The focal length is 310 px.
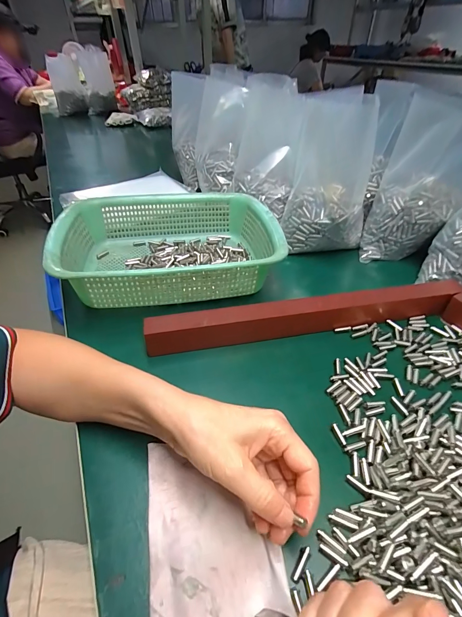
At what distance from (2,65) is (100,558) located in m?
2.277

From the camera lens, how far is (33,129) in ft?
5.920

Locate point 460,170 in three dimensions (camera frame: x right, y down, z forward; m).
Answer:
(0.309, -0.186, 0.414)

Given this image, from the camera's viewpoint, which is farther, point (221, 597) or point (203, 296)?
point (203, 296)

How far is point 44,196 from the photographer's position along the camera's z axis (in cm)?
228.8

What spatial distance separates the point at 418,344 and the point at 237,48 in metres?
2.382

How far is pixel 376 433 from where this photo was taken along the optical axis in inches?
10.98

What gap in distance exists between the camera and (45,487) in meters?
0.599

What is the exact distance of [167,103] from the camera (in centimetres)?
133.8

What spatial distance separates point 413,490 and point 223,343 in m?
0.218

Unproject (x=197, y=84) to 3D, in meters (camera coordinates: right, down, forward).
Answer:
(-0.070, -0.471, 0.649)

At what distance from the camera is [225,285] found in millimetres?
399

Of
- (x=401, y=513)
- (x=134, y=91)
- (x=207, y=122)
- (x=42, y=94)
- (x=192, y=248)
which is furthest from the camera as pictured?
(x=42, y=94)

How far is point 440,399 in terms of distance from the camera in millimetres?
306

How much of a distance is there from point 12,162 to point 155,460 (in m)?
2.323

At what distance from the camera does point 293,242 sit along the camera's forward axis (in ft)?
1.681

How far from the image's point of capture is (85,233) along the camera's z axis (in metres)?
0.468

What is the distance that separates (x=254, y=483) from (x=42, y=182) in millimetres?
2586

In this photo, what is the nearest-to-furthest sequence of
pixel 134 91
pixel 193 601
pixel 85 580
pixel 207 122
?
pixel 193 601
pixel 85 580
pixel 207 122
pixel 134 91

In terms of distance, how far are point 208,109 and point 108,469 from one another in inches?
26.59

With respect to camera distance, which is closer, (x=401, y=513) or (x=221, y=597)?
(x=221, y=597)

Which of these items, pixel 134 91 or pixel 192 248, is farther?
pixel 134 91

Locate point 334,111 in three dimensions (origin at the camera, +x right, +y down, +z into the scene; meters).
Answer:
(0.153, -0.291, 0.454)
